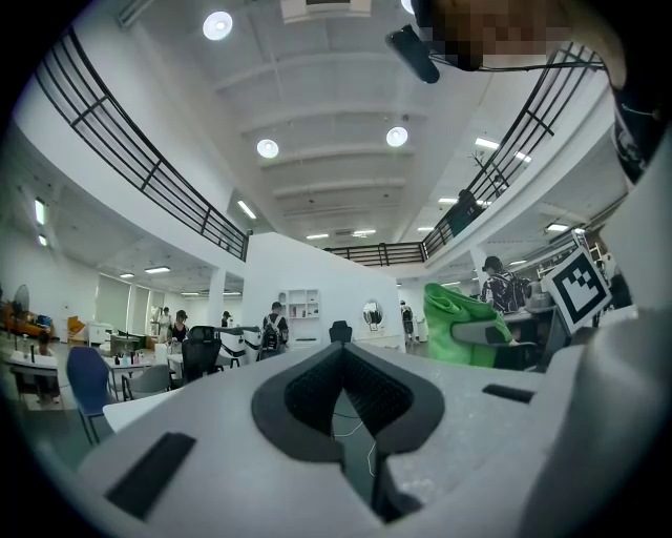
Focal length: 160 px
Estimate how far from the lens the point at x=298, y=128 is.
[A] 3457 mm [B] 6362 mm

[A]

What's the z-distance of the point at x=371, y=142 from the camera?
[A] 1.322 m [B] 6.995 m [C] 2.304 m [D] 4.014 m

[D]

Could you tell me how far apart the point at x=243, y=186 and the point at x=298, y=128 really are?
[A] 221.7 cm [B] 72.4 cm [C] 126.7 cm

[A]

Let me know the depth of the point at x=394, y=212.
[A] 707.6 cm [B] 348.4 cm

[A]

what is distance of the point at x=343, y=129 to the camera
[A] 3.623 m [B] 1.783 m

[A]

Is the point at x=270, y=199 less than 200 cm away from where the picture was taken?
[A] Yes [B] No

[B]

